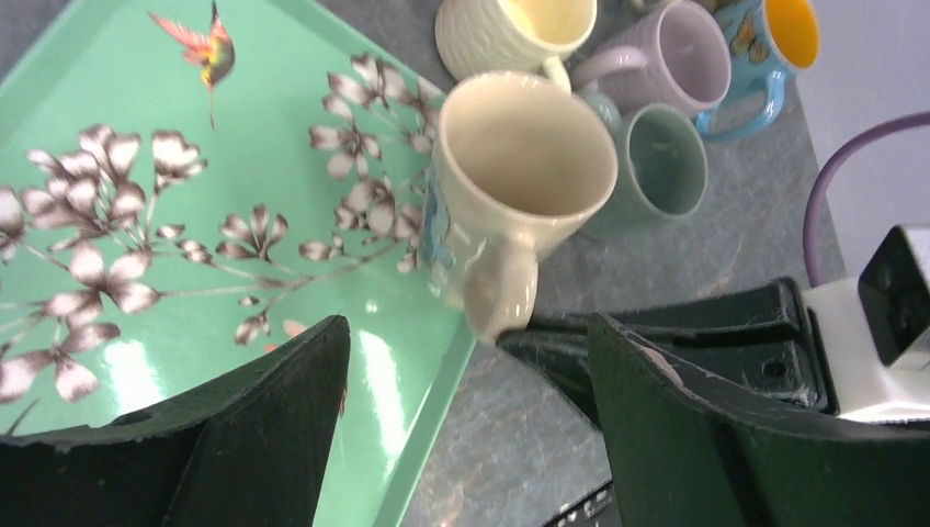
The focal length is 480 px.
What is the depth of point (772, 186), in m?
0.566
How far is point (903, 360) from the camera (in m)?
0.171
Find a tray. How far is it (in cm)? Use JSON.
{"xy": [195, 233], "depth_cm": 28.7}
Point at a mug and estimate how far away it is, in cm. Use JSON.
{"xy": [521, 176], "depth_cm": 27.5}
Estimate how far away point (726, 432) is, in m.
0.068
